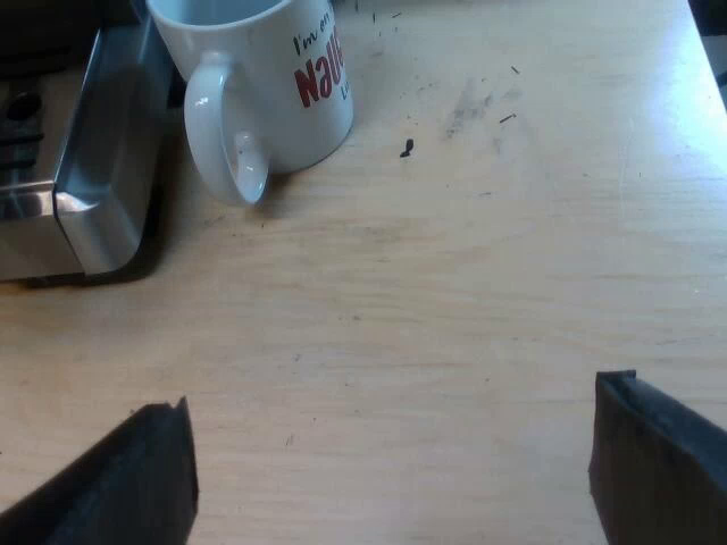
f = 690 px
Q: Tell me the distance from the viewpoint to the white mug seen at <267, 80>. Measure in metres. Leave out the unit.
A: 0.320
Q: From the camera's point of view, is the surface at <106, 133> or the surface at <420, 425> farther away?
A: surface at <106, 133>
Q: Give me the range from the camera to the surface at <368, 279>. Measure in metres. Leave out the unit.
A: 0.332
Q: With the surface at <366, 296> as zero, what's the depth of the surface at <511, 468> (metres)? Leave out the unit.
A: -0.052
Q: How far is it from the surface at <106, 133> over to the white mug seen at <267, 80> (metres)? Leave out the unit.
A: 0.083
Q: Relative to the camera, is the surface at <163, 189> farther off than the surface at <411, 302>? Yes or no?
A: yes
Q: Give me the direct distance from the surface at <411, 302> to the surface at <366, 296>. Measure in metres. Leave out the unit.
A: 0.022
